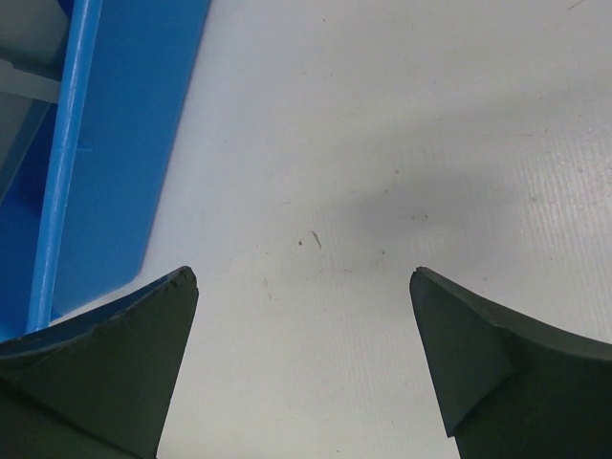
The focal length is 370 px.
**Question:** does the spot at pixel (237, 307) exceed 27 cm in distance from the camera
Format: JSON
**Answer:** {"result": true}

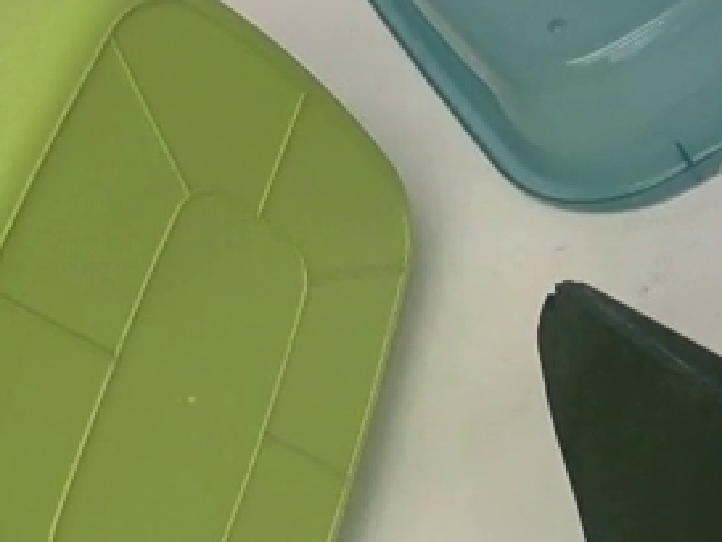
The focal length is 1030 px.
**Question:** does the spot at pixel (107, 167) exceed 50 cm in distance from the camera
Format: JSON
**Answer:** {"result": false}

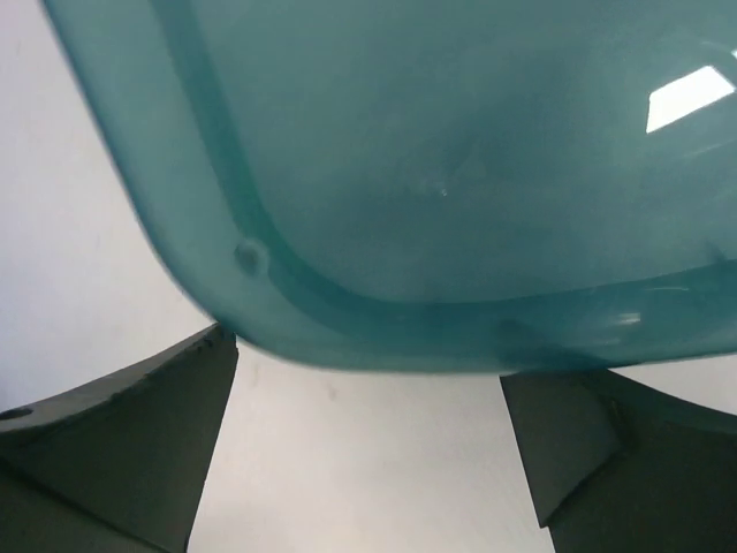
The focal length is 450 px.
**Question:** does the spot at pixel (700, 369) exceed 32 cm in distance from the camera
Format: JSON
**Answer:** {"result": false}

